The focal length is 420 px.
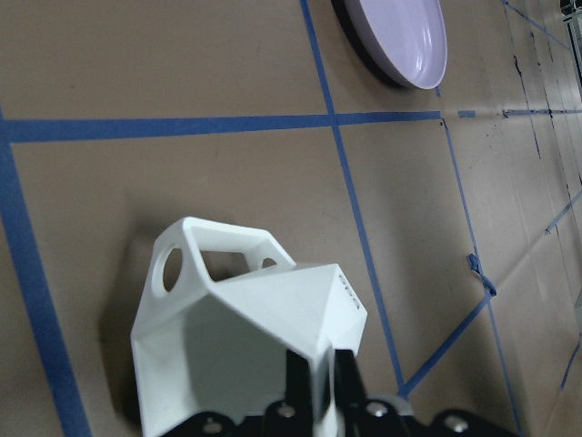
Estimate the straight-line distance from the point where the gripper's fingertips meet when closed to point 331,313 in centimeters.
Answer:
2.5

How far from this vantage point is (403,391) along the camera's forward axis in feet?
1.17

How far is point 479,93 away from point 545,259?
35.3 centimetres

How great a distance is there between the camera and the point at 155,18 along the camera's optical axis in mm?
232

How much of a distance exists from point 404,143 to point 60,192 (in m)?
0.34

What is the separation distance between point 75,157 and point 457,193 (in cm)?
44.5

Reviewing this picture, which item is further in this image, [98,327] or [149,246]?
[149,246]

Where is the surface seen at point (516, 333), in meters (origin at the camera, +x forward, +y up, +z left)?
(0.593, -0.163, -0.312)

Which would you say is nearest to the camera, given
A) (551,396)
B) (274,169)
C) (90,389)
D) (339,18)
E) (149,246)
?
(90,389)

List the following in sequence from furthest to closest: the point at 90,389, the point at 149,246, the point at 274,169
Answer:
the point at 274,169, the point at 149,246, the point at 90,389

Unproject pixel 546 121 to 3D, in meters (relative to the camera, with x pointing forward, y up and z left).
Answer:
(1.012, 0.232, -0.606)

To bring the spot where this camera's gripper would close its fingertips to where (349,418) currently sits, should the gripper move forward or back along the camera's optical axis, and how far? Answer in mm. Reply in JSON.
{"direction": "back", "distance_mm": 42}

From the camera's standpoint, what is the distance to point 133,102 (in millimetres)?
214

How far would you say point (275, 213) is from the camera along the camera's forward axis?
27.7cm

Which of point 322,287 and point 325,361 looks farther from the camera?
point 322,287

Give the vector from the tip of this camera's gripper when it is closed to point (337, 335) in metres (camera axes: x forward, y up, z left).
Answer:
(0.011, 0.011, -0.006)

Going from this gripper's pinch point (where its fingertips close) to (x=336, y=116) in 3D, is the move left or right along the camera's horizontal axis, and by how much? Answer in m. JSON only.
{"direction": "right", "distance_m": 0.023}

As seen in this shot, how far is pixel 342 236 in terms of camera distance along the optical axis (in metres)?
0.33

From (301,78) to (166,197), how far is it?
0.516ft

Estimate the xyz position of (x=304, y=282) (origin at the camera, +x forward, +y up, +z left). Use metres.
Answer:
(0.190, -0.029, -0.004)

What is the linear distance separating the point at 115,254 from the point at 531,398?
0.63 m

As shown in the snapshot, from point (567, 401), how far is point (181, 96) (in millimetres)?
849

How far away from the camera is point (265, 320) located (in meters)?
0.15

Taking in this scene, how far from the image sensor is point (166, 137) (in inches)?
8.86

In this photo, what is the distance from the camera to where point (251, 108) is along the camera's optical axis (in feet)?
0.91

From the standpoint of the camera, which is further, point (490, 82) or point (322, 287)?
point (490, 82)

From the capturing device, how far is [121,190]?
20.1 cm
